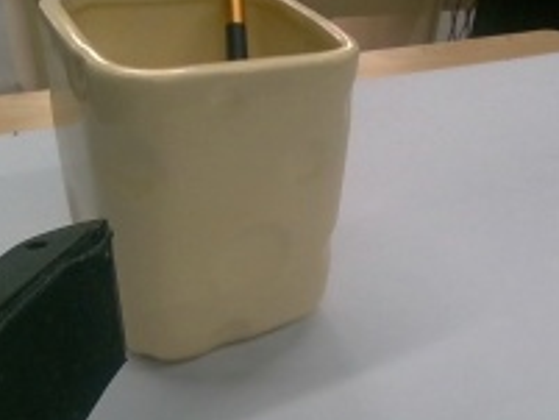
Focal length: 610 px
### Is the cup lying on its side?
No, the cup is standing upright.

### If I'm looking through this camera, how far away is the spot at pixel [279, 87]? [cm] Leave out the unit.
17.3

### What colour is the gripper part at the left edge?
Very dark, nearly black.

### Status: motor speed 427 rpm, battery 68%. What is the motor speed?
427 rpm

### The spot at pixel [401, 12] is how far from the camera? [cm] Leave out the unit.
192.6

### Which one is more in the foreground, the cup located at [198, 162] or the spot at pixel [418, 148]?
cup located at [198, 162]

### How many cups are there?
There is one cup.

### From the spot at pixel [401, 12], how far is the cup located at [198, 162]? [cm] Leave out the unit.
190.5

